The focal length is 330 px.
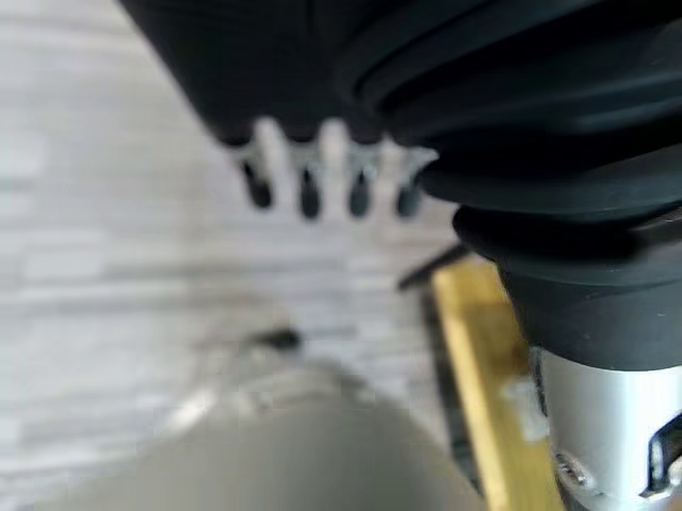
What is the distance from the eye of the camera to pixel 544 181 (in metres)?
0.066

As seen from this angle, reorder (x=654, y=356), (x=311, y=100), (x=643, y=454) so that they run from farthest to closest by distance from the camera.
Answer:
(x=643, y=454)
(x=654, y=356)
(x=311, y=100)

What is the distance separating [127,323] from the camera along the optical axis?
0.550 m

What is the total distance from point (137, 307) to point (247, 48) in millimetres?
597

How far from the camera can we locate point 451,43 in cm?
6.0

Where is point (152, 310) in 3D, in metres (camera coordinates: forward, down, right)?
(0.565, 0.060, -0.330)

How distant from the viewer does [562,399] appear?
0.477 ft

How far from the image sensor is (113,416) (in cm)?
51.1

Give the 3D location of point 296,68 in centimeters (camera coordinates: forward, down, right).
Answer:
(8.0, -4.9, -1.2)

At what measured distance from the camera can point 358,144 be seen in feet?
0.378

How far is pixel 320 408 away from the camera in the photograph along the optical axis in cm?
22.4

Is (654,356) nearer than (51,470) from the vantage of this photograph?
Yes

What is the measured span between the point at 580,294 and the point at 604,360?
31mm

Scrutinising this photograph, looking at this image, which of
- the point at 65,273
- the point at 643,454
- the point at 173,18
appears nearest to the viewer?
the point at 173,18

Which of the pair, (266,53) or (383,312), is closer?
(266,53)

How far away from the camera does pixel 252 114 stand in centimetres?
9.3

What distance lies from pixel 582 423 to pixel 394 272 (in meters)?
0.568

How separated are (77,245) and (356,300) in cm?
49.4

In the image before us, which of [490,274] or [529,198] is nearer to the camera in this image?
[529,198]

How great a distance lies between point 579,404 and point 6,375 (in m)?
0.700

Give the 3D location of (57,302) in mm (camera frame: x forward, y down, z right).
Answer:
(531, 45, -463)

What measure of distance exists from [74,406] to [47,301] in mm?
170

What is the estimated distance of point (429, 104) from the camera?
7.3cm
